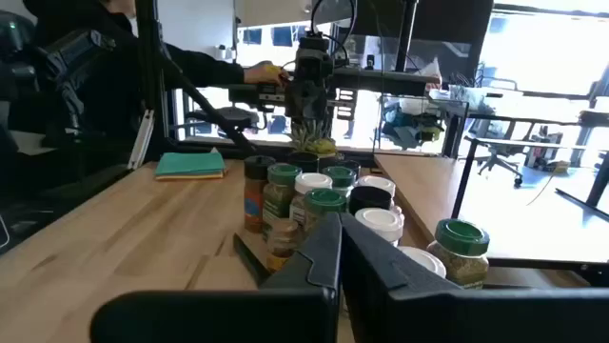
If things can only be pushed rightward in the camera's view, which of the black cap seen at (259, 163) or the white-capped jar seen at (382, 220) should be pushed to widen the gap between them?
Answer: the white-capped jar
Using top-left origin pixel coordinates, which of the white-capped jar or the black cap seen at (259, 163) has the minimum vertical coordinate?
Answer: the black cap
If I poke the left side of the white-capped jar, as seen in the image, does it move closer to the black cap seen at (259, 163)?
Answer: no
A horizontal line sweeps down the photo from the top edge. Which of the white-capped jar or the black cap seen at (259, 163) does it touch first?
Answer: the black cap
